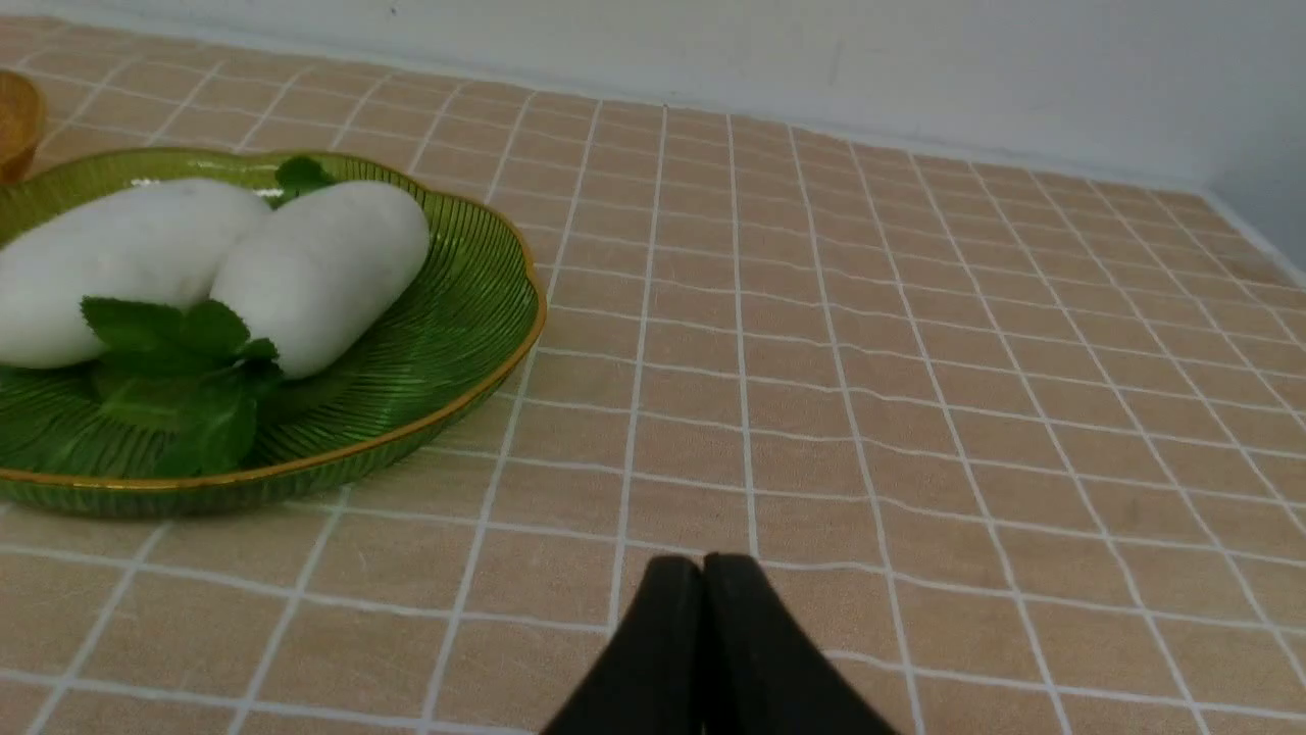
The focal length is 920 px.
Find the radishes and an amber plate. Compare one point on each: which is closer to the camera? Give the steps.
Radishes: pixel (235, 265), depth ≈ 35.7 cm
Amber plate: pixel (15, 124), depth ≈ 47.4 cm
Compare the depths: 35.7 < 47.4
Closer to the camera: radishes
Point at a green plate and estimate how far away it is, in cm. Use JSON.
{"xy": [449, 348], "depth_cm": 39.8}
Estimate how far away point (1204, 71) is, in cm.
70.3
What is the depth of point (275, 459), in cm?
33.0
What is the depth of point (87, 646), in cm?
25.7
